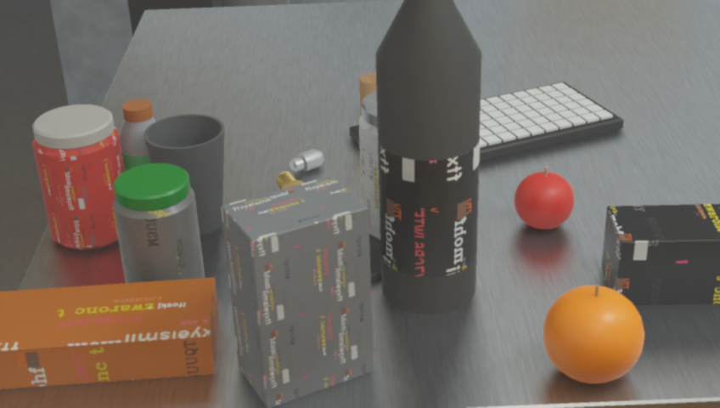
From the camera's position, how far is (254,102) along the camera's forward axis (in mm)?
1391

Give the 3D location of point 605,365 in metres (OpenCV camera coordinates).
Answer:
(0.192, 0.125, 0.836)

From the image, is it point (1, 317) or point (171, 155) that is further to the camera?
point (171, 155)

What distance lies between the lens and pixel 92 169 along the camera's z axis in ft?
3.41

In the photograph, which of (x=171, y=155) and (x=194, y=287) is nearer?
(x=194, y=287)

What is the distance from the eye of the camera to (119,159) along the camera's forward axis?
42.01 inches

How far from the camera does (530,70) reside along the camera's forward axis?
4.777 feet

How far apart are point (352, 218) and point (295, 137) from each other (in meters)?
0.49

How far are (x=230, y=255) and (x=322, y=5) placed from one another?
0.95 metres

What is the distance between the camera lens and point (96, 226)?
1.07 metres

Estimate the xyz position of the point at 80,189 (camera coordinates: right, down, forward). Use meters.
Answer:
(-0.272, -0.014, 1.044)

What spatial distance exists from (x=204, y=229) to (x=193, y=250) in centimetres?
11.6

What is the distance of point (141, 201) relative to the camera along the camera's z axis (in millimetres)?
938

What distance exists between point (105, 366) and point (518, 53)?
0.83m

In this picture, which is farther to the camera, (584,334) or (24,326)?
(24,326)

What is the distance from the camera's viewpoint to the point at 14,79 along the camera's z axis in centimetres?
362.3

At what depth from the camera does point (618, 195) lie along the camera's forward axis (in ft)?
3.76
